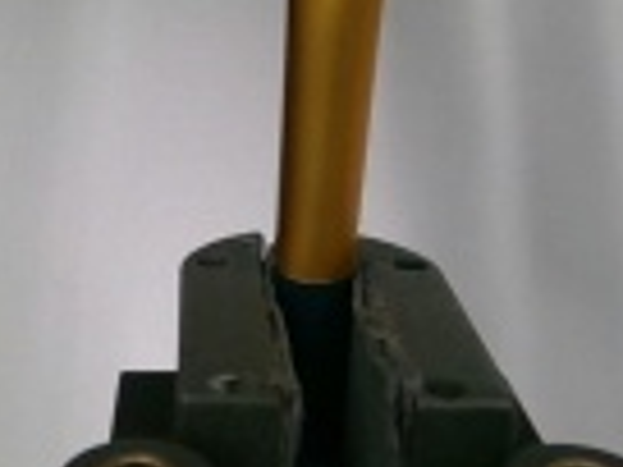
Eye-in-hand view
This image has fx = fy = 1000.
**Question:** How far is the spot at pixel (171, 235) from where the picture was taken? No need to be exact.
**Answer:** The spot at pixel (171, 235) sits about 0.23 meters away.

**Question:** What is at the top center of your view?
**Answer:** It's a smooth, gold-colored rod or tube.

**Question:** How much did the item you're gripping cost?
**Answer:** I can't tell its price from this photo.

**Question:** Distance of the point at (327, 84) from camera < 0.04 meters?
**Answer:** no

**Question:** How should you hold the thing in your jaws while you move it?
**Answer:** Firmly, without crushing it.

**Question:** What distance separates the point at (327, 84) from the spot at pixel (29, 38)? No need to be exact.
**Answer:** About 0.18 meters, straight-line.

